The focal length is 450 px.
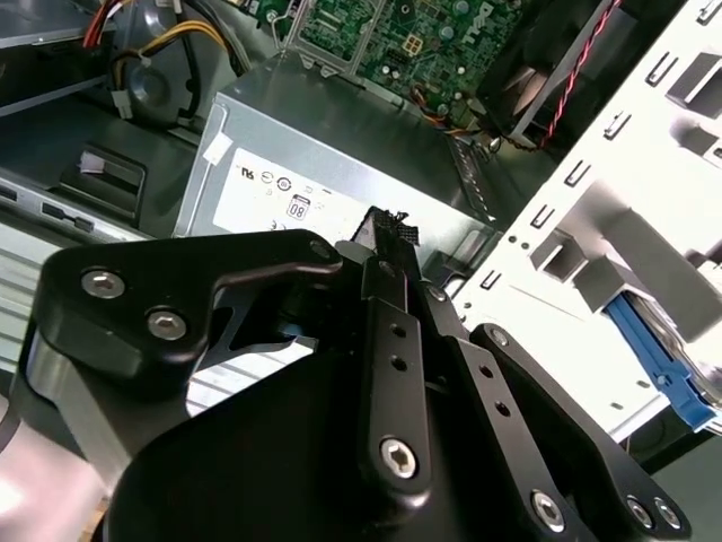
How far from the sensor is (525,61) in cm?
22.9

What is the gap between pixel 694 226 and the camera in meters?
0.367

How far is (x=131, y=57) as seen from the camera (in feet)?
0.946

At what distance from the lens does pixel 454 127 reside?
1.041 ft

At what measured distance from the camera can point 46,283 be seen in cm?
6.7

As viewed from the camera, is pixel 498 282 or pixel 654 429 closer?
pixel 498 282

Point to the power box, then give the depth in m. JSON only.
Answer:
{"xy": [306, 186], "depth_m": 0.205}

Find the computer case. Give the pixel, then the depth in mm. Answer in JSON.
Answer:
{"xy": [564, 260], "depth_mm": 364}

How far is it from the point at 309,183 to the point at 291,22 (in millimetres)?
148

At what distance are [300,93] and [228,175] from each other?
0.066 meters

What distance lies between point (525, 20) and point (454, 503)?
25.1cm

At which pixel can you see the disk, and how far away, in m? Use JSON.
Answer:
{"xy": [660, 366], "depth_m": 0.304}

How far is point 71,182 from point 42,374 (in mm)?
172

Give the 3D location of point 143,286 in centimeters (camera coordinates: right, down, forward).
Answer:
(-3.7, 0.3, 7.6)

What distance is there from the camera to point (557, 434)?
0.312 ft

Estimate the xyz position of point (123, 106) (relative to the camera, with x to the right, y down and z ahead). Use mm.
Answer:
(-172, -118, 323)

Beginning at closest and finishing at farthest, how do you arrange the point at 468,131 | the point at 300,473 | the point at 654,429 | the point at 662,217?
the point at 300,473 → the point at 468,131 → the point at 662,217 → the point at 654,429

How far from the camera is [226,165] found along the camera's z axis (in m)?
0.201

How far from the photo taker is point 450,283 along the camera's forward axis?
0.704ft

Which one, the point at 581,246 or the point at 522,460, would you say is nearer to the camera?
the point at 522,460
